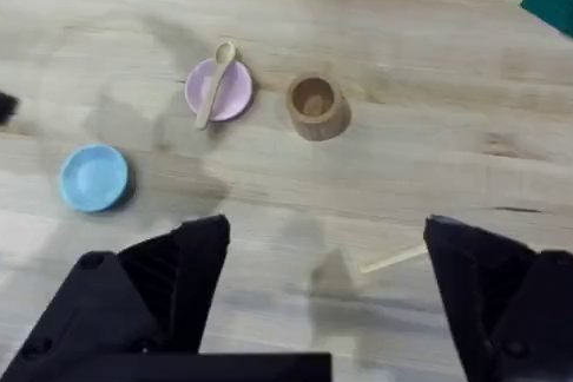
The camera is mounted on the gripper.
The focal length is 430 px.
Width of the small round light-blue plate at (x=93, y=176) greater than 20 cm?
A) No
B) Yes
A)
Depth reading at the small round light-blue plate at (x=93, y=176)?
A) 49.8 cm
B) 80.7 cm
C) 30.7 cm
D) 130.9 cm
A)
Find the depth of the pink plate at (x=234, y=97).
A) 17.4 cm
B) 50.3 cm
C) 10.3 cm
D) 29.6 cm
B)
